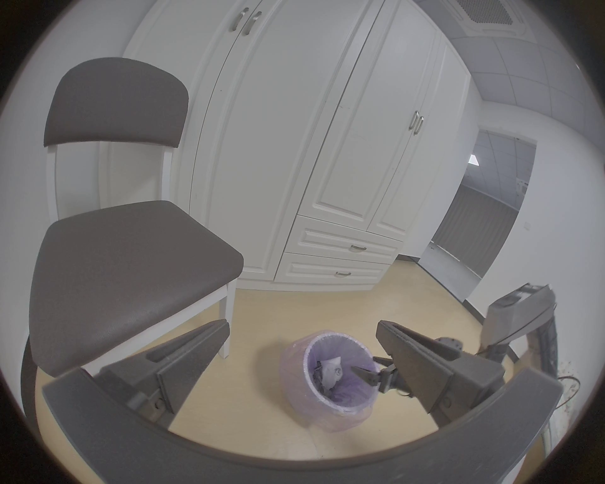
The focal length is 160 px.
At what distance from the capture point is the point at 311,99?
0.432m

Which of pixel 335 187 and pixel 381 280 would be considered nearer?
pixel 335 187

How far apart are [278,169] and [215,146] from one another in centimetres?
22.2

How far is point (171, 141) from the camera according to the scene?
33.1 centimetres

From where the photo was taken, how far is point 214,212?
0.539m

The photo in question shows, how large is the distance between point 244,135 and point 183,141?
0.647 feet

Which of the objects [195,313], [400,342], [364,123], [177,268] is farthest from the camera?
[364,123]

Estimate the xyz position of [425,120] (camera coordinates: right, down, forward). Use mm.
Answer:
(614, -603, 562)

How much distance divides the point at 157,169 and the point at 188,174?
0.362 ft

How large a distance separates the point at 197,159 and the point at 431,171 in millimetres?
1128

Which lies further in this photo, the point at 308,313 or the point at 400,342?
the point at 308,313

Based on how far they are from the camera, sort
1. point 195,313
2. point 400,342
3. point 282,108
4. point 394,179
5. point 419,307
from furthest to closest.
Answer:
point 419,307
point 394,179
point 282,108
point 195,313
point 400,342

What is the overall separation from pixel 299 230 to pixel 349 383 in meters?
0.585

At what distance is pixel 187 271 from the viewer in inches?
8.68

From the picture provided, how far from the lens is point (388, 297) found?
3.823 feet

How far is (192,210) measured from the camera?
50.7 cm

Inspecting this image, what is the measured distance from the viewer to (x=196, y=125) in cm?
37.5

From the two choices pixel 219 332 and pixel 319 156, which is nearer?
pixel 219 332

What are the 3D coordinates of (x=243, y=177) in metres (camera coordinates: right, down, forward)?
(-0.195, -0.219, 0.509)

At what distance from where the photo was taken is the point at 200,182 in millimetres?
471

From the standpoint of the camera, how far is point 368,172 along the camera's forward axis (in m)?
0.639

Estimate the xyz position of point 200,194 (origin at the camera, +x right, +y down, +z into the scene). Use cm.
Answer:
(-34.4, -16.3, 49.1)

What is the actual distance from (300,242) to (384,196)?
18.59 inches
